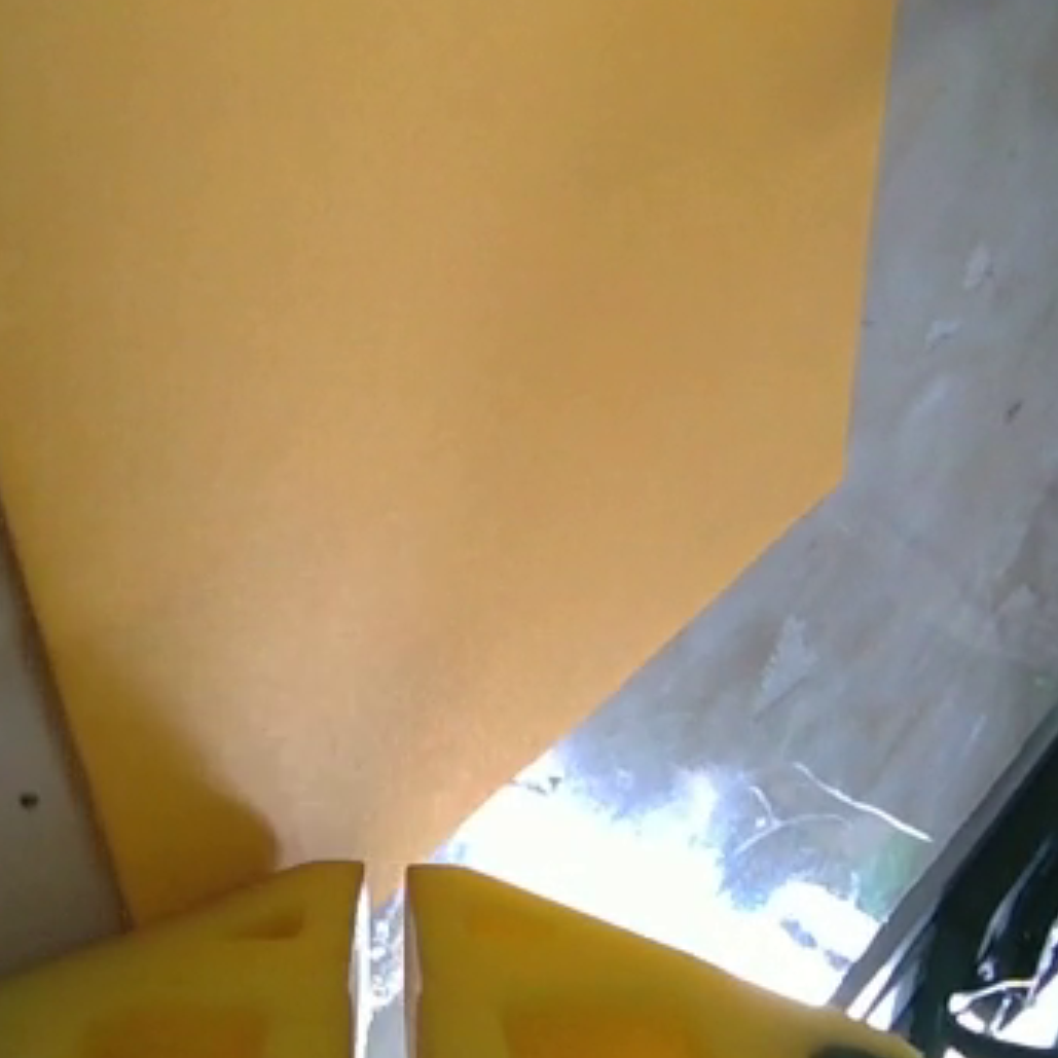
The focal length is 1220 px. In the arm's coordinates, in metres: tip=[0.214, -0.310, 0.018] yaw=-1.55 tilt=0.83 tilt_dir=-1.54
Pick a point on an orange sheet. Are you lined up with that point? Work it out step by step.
Orange sheet: at (380, 100)
Where the gripper would land, going straight down: (344, 891)
Gap right in the image ≈ 0.002 m
Gap up in the image ≈ 0.061 m
Image right, in the arm's axes = (cos(yaw), sin(yaw)) = (cos(-1.55), sin(-1.55)) = (0.021, -1.000)
Image up, in the arm's axes = (-sin(yaw), cos(yaw)) = (1.000, 0.021)
Move = gap right * image right + gap up * image up = 0.002 * (0.021, -1.000) + 0.061 * (1.000, 0.021) = (0.061, -0.001) m
Goal = tip + move = (0.214, -0.310) + (0.061, -0.001) = (0.275, -0.311) m
Distance to move = sqrt(0.061^2 + (-0.001)^2) = 0.061 m
Lined up (within 0.02 m)? 0.061 >= 0.02, so no
